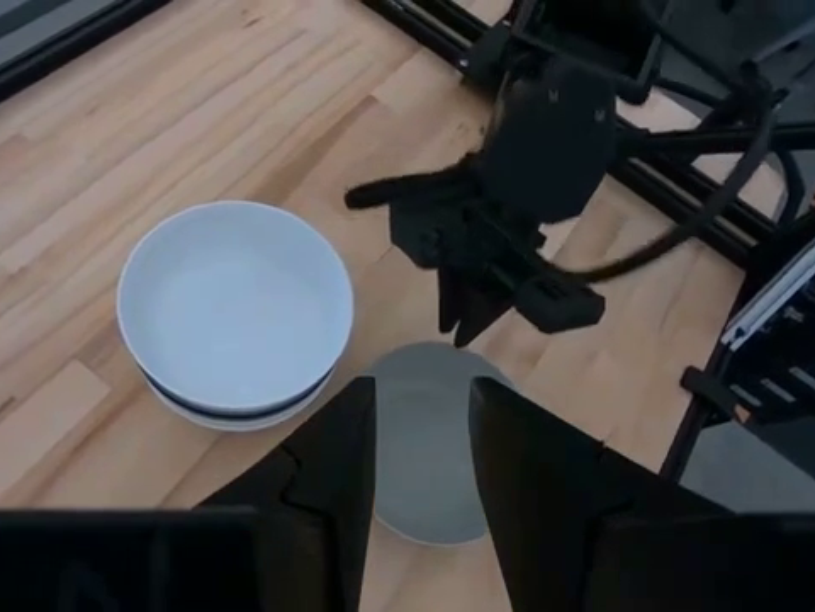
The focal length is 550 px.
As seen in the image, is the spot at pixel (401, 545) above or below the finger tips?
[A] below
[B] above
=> [A]
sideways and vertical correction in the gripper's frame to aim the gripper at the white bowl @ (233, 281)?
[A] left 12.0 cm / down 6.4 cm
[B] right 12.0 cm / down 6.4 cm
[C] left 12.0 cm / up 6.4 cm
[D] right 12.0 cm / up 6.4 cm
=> [A]
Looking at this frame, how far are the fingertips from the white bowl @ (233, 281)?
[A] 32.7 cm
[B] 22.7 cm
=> [A]
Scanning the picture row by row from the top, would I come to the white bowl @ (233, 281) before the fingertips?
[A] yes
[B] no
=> [A]
